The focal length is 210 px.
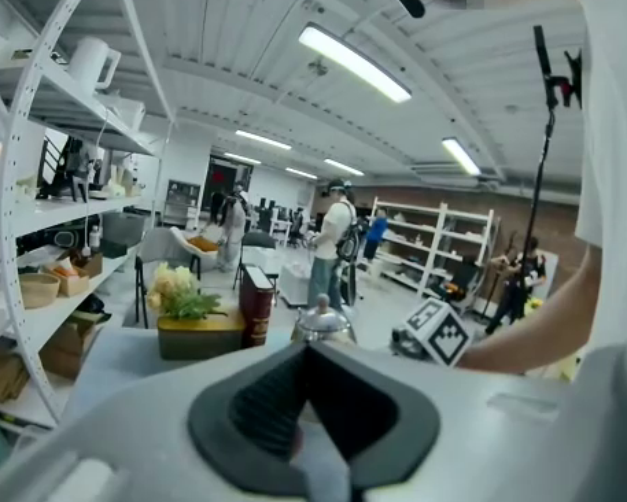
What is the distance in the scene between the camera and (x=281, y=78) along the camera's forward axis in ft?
7.41

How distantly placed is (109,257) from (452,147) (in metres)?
3.72

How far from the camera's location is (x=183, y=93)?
2715 millimetres

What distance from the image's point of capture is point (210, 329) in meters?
0.45

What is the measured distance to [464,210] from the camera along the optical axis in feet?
12.35

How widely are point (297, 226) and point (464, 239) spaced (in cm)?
348.1

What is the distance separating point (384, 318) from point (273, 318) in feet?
5.32

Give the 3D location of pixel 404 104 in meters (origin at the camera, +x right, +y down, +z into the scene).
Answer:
(1.235, -1.930, 2.286)

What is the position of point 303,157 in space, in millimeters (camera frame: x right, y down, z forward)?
(-209, -2212, 4572)

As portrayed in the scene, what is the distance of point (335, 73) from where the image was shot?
6.458 ft

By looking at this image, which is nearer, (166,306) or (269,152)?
(166,306)

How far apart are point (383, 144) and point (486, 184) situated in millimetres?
2138

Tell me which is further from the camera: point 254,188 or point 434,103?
point 254,188

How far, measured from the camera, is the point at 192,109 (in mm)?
3340

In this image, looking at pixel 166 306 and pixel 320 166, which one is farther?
pixel 320 166

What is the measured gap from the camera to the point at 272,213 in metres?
4.50

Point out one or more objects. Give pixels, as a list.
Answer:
- kettle (320, 323)

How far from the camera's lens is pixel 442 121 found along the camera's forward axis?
7.714 ft
